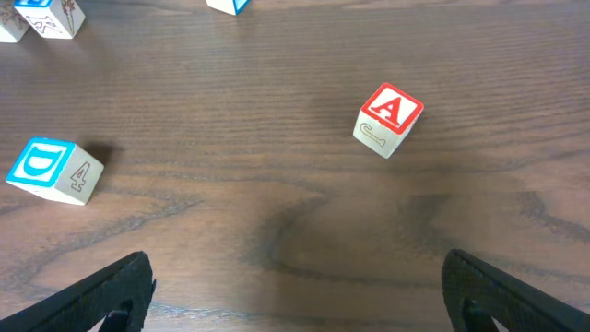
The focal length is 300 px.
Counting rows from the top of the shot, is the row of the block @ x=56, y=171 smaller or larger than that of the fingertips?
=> Smaller
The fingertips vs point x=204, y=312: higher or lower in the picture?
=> Higher
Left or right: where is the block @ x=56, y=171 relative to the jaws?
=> Left
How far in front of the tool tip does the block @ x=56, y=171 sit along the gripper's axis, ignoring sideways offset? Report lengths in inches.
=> 3.1 inches
